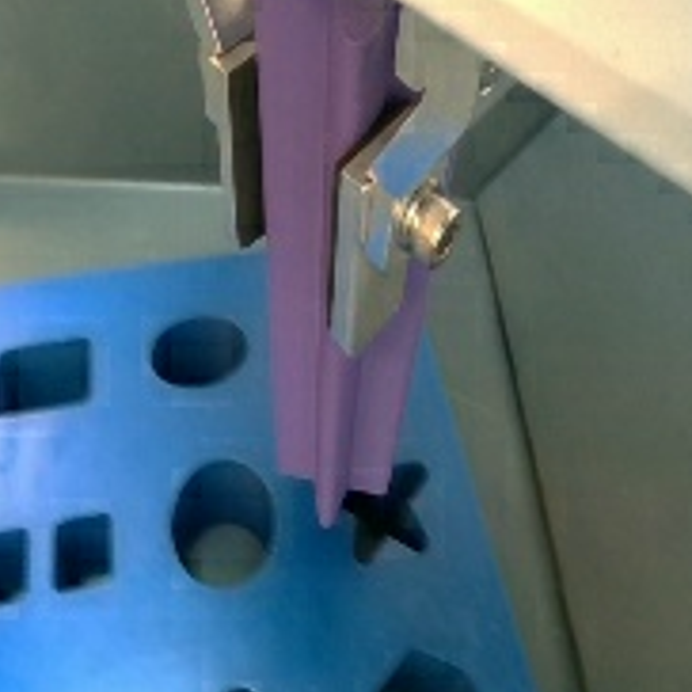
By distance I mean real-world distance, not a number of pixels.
The point at x=499, y=325 and the point at x=538, y=55 are 31 cm apart.
The point at x=499, y=325 has a depth from the camera of 37 cm.
The distance from the camera to the point at x=62, y=617 comes out to 21 cm.
